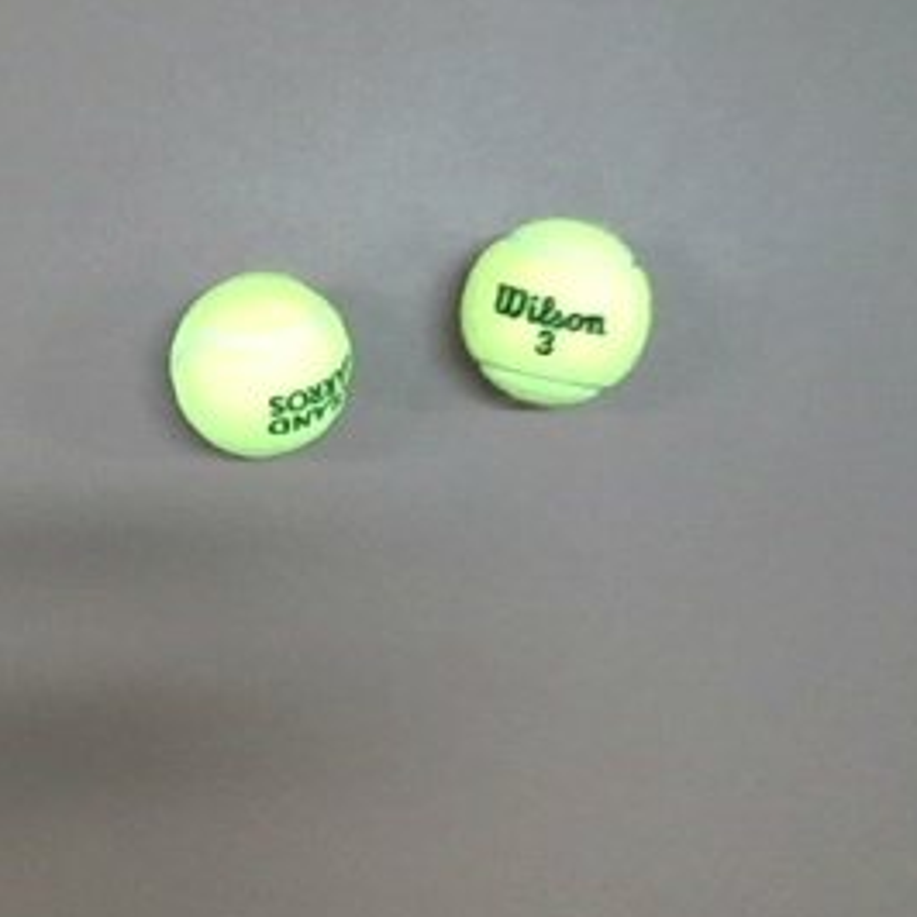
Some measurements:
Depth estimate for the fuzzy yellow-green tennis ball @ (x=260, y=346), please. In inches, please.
18.5

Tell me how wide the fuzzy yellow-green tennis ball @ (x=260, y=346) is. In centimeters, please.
6.5

